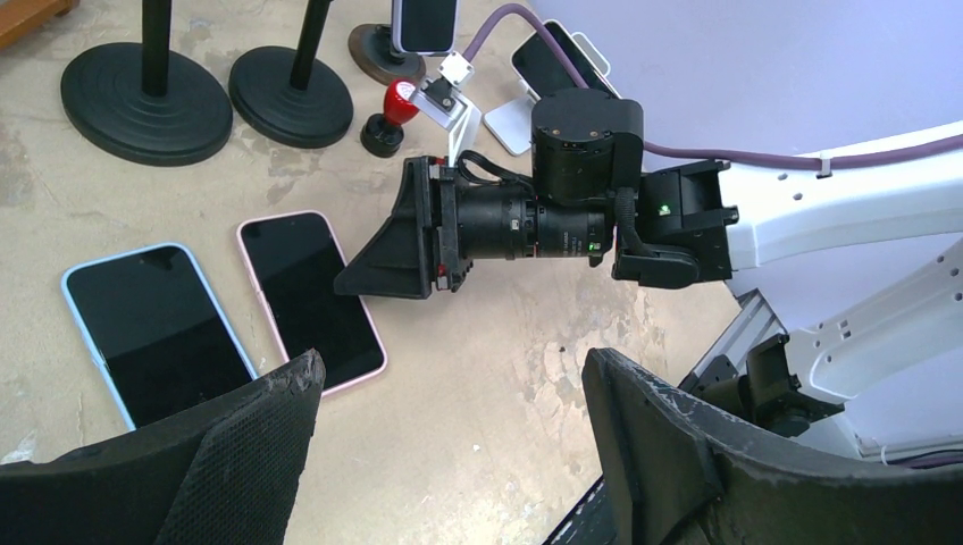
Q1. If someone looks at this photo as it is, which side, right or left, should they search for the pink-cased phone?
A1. left

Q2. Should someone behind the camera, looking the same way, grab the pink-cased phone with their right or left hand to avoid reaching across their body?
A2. left

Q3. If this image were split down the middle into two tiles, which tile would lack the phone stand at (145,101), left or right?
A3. right

